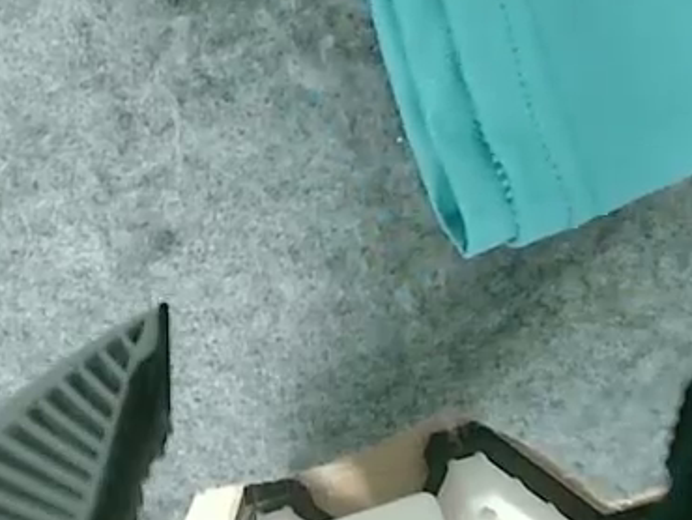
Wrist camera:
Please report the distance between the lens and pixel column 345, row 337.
8.5 inches.
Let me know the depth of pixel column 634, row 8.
7.0 inches.
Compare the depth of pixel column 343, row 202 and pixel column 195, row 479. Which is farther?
Pixel column 195, row 479.
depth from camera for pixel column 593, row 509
10.0 inches.
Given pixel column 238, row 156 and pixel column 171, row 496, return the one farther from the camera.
Pixel column 171, row 496.
